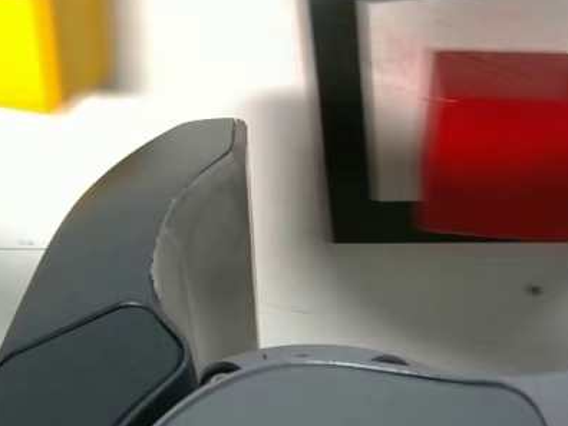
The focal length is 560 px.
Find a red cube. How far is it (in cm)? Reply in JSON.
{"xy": [521, 122], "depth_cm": 13.6}
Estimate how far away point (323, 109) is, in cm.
18.9
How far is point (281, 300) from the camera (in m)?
0.234
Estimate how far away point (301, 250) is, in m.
0.219
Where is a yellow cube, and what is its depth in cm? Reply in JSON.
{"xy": [17, 15], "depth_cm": 15.3}
